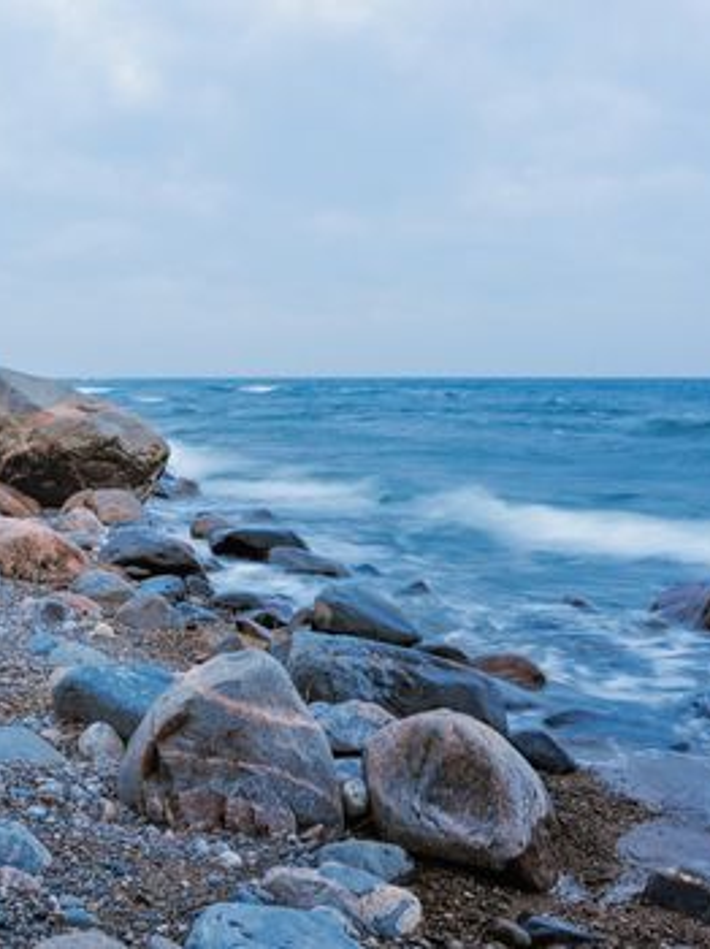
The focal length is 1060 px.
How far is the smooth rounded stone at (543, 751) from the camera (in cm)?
442.2
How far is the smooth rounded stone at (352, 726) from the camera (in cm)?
402.7
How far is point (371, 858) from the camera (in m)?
2.916
